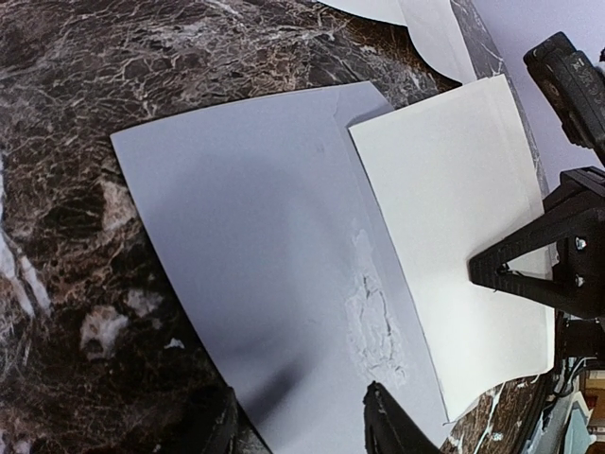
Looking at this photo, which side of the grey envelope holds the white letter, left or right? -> Right.
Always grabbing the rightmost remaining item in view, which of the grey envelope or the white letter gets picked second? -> The grey envelope.
